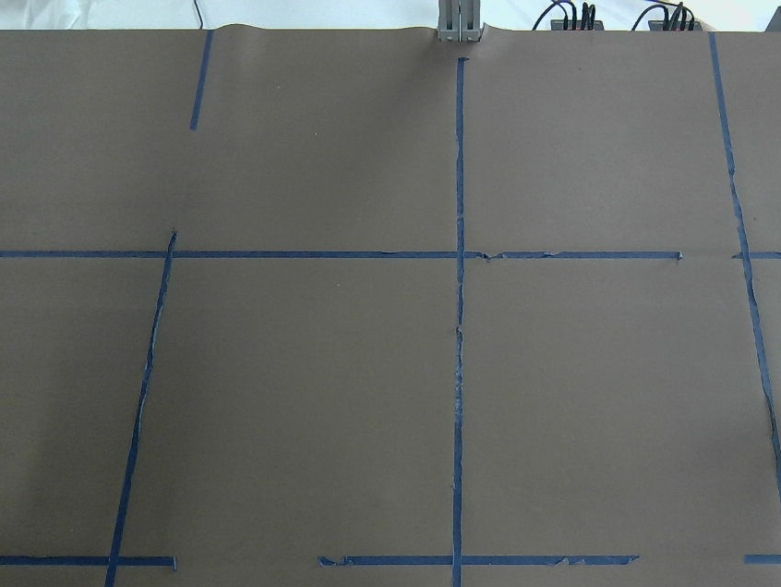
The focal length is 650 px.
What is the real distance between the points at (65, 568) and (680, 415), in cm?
75.9
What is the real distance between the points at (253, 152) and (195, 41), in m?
0.241
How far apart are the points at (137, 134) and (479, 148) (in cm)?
51.6
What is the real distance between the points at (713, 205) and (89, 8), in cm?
116.1
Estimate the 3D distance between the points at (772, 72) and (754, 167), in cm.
19.1
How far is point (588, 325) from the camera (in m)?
0.862
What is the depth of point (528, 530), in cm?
76.9
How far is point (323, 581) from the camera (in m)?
0.747
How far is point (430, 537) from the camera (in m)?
0.765
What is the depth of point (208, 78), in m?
0.999
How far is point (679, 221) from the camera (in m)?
0.923
